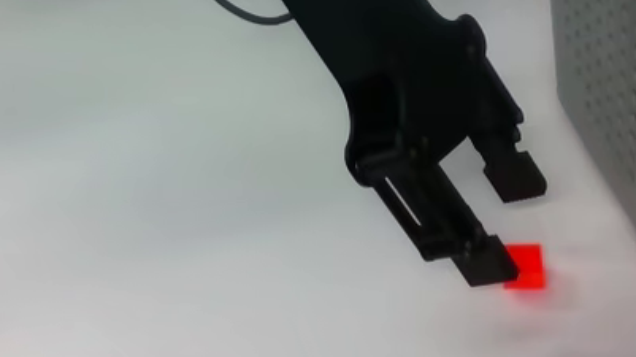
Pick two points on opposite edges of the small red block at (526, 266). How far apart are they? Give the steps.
True size ≈ 1.8 cm
Opposite edges: (526, 243), (526, 291)
Apparent size = 291 - 243 = 48 px
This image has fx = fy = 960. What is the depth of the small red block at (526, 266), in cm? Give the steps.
Depth = focal length × true size / apparent size = 960 × 1.8 / 48 = 36.0 cm
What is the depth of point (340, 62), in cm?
33.4
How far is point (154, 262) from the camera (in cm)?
43.9
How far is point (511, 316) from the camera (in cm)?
37.2
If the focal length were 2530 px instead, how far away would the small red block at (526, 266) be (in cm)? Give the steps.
Depth = focal length × true size / apparent size = 2530 × 1.8 / 48 = 94.9 cm
